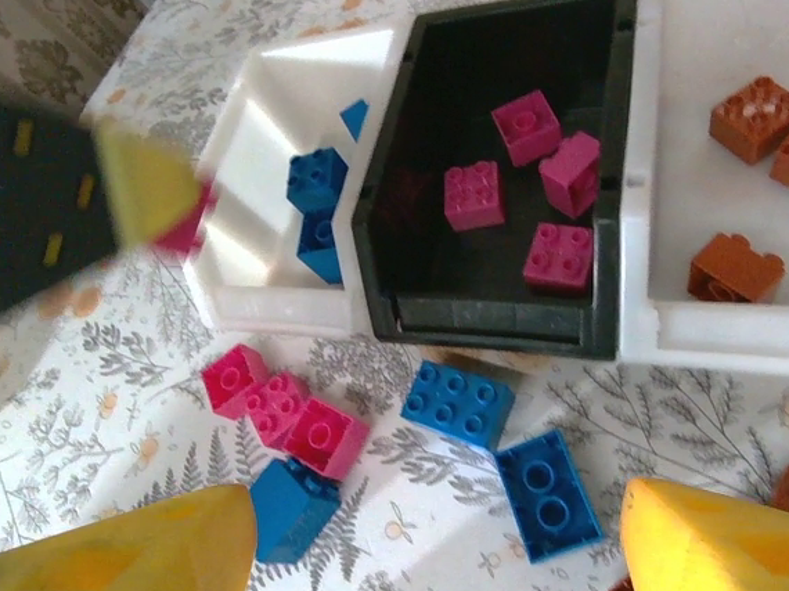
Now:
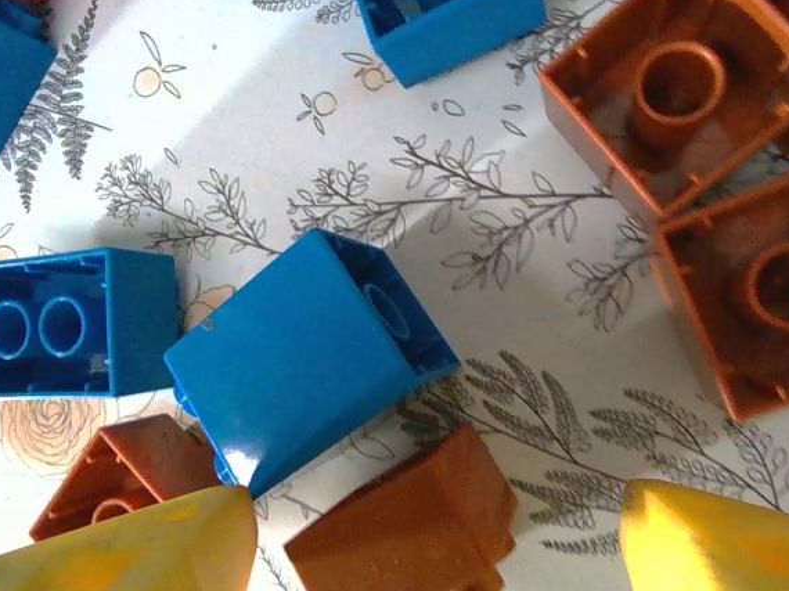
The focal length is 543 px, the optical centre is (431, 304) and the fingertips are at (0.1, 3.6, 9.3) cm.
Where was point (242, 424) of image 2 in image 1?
out of view
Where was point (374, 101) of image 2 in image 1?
[520, 562]
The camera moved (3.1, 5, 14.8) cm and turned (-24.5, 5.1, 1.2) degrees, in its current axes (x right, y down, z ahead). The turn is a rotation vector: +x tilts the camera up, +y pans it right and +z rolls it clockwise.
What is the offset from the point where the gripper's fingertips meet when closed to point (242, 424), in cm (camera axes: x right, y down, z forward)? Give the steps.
Same point in image 1: out of view, so can't triangulate
Depth ≈ 9.2 cm
Right of the camera = (x - centre x) * depth / focal length = (242 - 431) * 9.2 / 543 = -3.2 cm
Down from the camera = (y - centre y) * depth / focal length = (424 - 304) * 9.2 / 543 = 2.0 cm
From the fingertips = (right, down, depth) - fingertips = (-3.2, 2.0, 9.2) - (0.1, 3.6, 9.3) = (-3.3, -1.6, -0.1) cm
Would the fingertips close on that exact spot? maybe
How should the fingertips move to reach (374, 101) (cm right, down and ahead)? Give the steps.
Same point in image 1: (520, 562)
Lens distortion: small
With the camera's turn undone = (520, 562) rotated by (24.5, -5.1, -1.2) degrees = (467, 310)
Shift in y = 310 - 101 = 209 px
Pixels from centre = 310 - 304 = 6 px
Depth = (focal length * move down - pixels from centre * move ahead) / shift = (543 * 5 - 6 * 14.8) / 209 = (2715 - 88.8) / 209 = 2626.2 / 209 = 12.6 cm
Right of the camera = (x - centre x) * depth / focal length = (374 - 431) * 12.6 / 543 = -1.3 cm
Down from the camera = (y - centre y) * depth / focal length = (101 - 304) * 12.6 / 543 = -4.7 cm
From the fingertips = (right, down, depth) - fingertips = (-1.3, -4.7, 12.6) - (0.1, 3.6, 9.3) = (-1.4, -8.3, 3.3) cm
Would the fingertips close on that exact spot? no
